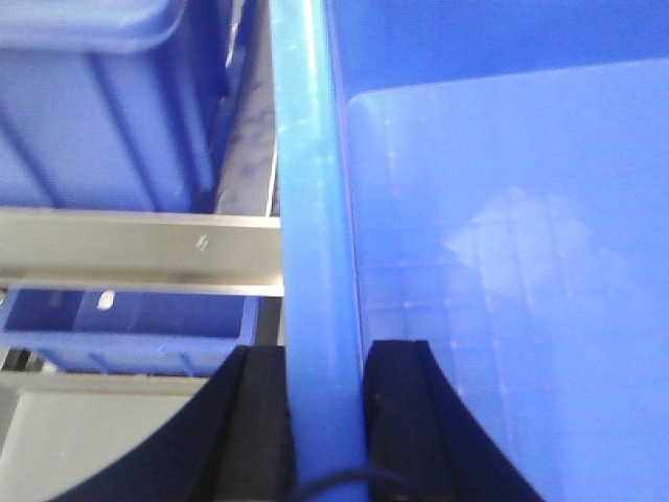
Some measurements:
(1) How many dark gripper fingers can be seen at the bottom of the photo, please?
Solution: There are two dark gripper fingers at the bottom.
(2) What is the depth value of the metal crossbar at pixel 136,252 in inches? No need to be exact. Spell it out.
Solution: sixteen inches
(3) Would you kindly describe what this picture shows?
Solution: It is a close-up of the rim of a large blue plastic object with dark gripper fingers at the bottom, and horizontal metal bars and more blue plastic objects on the left.
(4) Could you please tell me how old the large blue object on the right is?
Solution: I'm sorry, but its age can't be told from the photo.
